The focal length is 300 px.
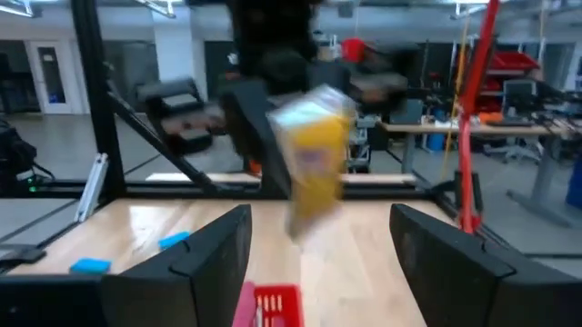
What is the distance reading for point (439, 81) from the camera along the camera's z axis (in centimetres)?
430.4

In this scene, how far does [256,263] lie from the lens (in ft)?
1.44

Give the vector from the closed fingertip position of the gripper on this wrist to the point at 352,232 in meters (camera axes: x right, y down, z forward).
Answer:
(0.098, 0.103, 0.415)

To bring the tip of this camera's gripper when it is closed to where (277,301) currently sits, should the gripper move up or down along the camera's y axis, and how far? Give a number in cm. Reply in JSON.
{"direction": "down", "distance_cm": 12.0}

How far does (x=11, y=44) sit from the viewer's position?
4337 millimetres

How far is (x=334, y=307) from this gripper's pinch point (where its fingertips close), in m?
0.29

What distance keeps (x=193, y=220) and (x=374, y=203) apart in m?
0.38

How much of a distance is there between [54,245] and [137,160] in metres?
3.15

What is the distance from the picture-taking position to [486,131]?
2086mm

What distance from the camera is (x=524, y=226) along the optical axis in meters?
2.27

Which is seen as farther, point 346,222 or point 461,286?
point 346,222

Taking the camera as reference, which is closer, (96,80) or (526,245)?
(96,80)

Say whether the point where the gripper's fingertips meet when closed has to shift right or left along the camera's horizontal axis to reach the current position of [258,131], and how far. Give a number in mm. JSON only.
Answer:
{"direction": "left", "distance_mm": 29}

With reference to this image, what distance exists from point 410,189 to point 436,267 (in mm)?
658

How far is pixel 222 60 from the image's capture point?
449.8cm

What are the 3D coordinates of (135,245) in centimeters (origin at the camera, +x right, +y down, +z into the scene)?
(-25.8, 13.4, 48.1)

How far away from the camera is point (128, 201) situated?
2.127 ft

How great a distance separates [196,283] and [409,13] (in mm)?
5198

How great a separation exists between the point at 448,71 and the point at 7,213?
5291 mm

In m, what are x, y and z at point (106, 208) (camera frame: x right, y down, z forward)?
(-0.389, 0.092, 0.613)

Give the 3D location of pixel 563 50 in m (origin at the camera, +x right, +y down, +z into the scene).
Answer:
(3.892, -1.641, 4.176)

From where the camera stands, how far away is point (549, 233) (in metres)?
2.17

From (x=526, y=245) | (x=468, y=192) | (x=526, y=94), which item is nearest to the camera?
(x=468, y=192)

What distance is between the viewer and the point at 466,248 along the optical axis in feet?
0.23

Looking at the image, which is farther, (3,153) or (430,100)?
(430,100)

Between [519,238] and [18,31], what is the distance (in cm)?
660.2

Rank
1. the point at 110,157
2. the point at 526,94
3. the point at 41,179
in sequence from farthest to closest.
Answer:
the point at 526,94 > the point at 41,179 > the point at 110,157
